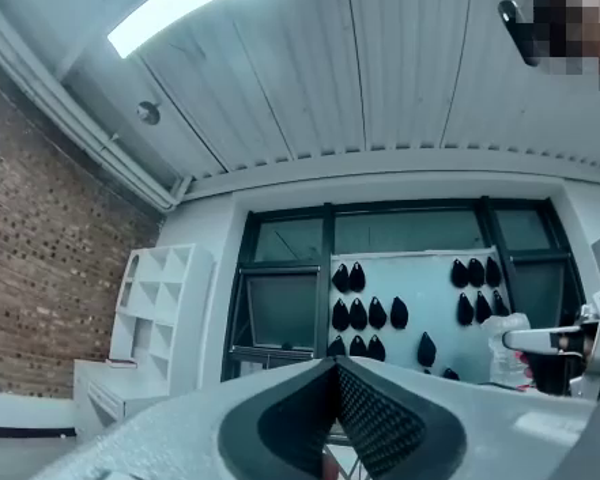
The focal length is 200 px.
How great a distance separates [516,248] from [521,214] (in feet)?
1.606

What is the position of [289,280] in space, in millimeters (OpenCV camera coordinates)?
(-117, 415, 2078)

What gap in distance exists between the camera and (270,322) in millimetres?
2028

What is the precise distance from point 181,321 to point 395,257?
187.1 centimetres

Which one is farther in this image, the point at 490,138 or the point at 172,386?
the point at 490,138

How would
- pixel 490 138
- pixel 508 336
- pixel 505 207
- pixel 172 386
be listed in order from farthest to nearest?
pixel 505 207 > pixel 490 138 > pixel 172 386 > pixel 508 336

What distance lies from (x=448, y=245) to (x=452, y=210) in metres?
0.432

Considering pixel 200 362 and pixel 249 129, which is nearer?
pixel 200 362

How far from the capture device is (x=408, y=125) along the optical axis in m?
1.507

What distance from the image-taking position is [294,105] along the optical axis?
1539 mm

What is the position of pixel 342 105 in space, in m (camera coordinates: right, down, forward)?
(0.305, -1.092, 1.480)

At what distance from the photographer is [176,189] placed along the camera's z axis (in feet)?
7.694

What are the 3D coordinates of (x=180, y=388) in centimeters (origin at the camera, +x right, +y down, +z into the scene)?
(-93.7, 107.3, 124.3)

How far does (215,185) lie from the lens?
7.684 ft

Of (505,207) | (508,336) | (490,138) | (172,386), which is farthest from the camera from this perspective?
(505,207)

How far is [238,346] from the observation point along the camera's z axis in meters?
1.784

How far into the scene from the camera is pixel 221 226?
2.121m

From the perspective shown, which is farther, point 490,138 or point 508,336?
point 490,138

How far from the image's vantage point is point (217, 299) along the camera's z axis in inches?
70.87

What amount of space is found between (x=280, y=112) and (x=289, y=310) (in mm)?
1819

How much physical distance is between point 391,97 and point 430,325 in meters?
1.886

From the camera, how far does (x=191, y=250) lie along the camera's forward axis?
64.50 inches

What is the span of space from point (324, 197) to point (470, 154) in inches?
60.74
